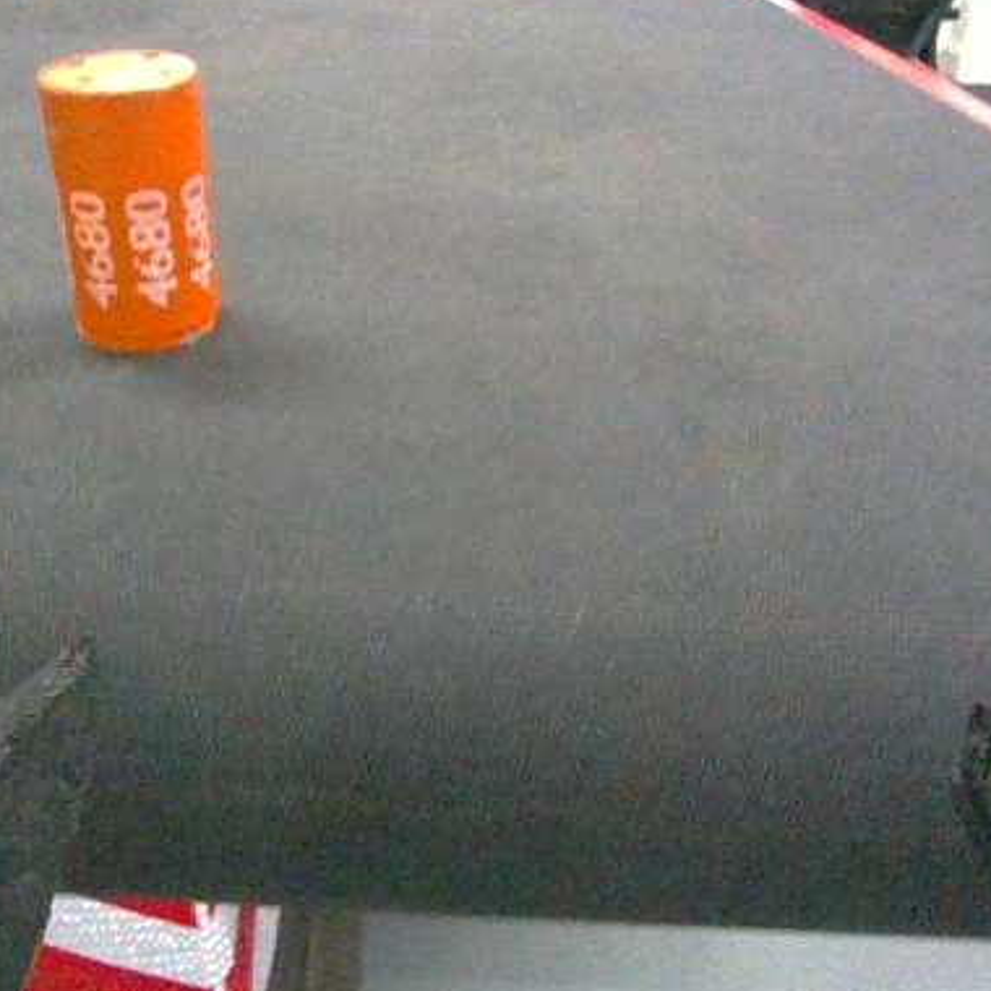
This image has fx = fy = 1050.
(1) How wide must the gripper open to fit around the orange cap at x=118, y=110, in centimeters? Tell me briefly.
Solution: The span of the orange cap at x=118, y=110 from edge to edge is 4.2 centimeters.
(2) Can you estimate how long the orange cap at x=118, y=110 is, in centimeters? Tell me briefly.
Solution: Along its longest axis, the orange cap at x=118, y=110 measures 8.7 centimeters.
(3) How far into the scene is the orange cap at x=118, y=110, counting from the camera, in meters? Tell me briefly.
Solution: The orange cap at x=118, y=110 appears at a camera distance of 0.282 meters.
